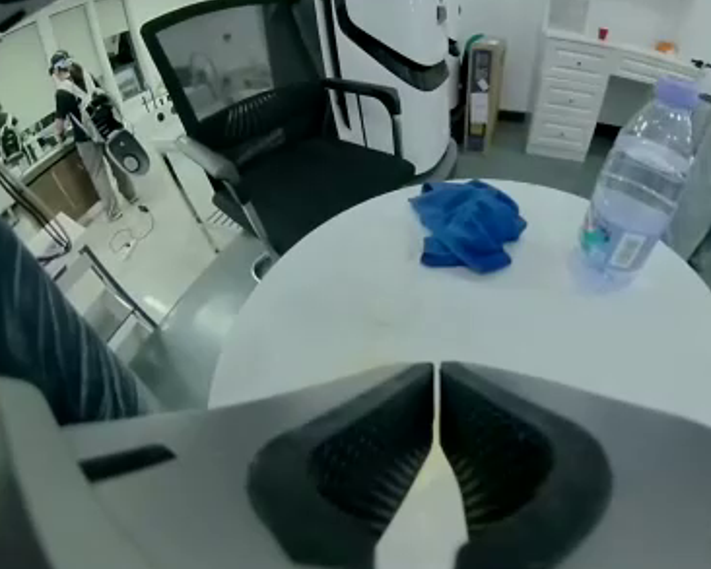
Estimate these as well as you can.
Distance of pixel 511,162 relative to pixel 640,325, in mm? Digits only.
1609

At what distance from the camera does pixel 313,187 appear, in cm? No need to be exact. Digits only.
82

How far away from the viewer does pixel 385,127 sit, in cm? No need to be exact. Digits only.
94

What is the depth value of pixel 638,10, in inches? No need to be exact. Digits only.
28

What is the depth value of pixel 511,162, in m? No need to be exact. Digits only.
1.44

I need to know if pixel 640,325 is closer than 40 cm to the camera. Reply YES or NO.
YES.

